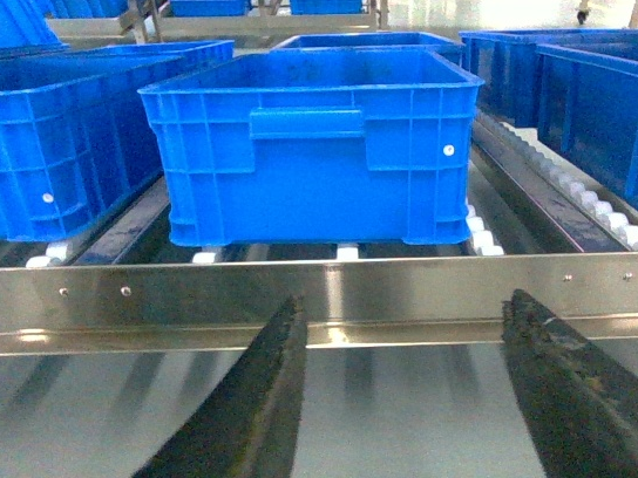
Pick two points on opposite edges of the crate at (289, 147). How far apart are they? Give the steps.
Real size ~ 28.9 cm
Edge pixels: (160, 149), (469, 145)
Apparent size = sqrt((469 - 160)**2 + (149 - 145)**2) = 309 px
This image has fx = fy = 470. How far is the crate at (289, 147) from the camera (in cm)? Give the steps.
Depth = focal length * real size / apparent size = 470 * 28.9 / 309 = 44.0 cm
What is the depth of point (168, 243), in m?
0.521
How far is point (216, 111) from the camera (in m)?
0.419
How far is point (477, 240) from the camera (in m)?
0.499
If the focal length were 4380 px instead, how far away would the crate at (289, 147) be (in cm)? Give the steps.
Depth = focal length * real size / apparent size = 4380 * 28.9 / 309 = 409.7 cm
